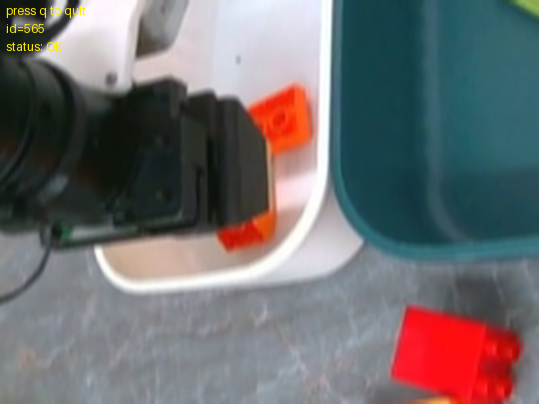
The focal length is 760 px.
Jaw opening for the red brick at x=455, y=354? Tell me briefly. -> 3.2 centimetres, roughly.
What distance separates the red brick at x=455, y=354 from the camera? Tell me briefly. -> 30.2 centimetres from the camera.
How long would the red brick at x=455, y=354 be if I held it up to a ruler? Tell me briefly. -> About 5.0 centimetres.
